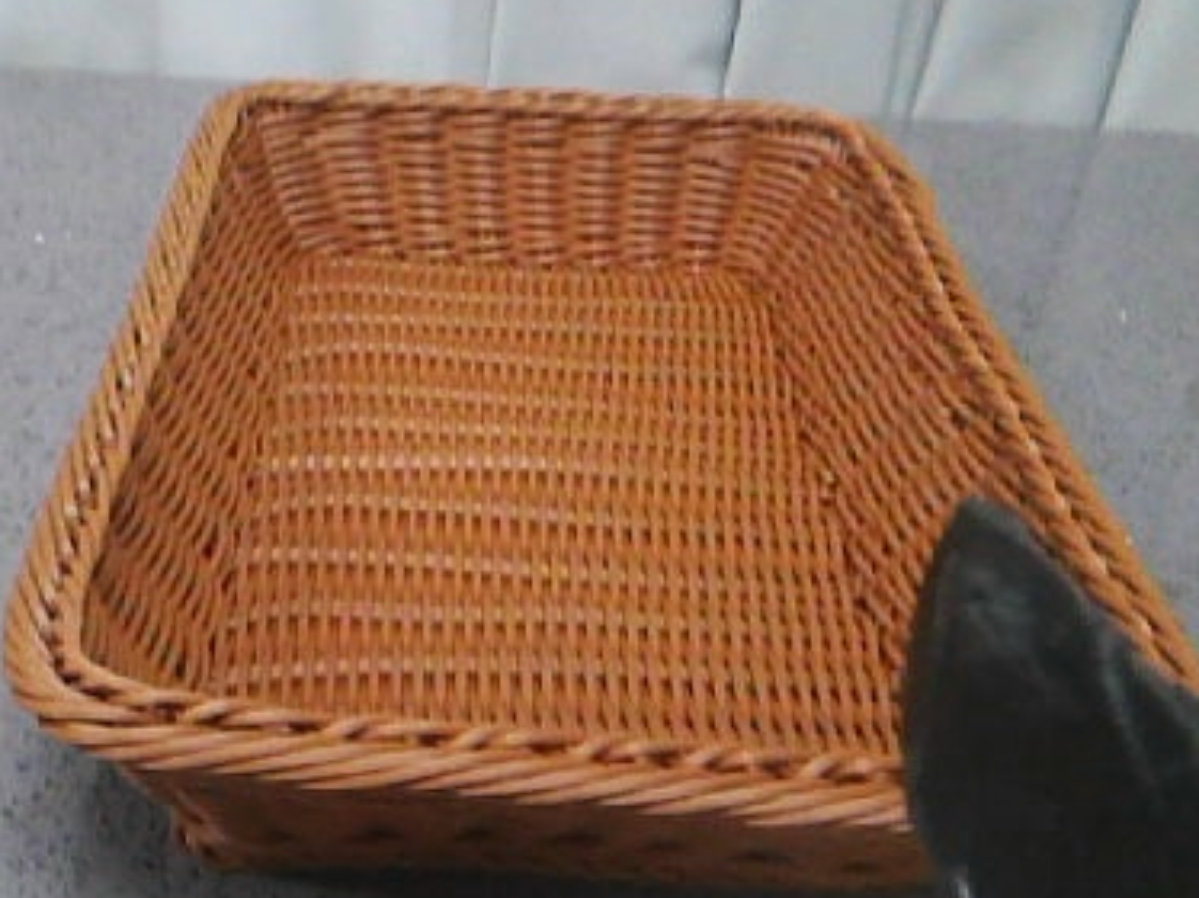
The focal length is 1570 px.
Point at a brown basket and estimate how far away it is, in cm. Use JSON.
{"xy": [536, 434], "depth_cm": 48.6}
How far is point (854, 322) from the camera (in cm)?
49.7
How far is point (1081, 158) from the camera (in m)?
0.740
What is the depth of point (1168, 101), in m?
0.773
